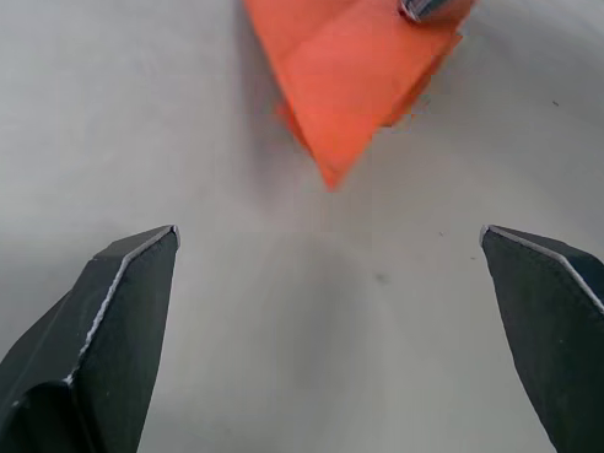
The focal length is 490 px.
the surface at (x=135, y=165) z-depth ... 0.134 m
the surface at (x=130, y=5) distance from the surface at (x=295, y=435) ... 0.144 m
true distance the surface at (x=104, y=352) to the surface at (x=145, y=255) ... 0.020 m
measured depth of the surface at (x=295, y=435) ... 0.116 m
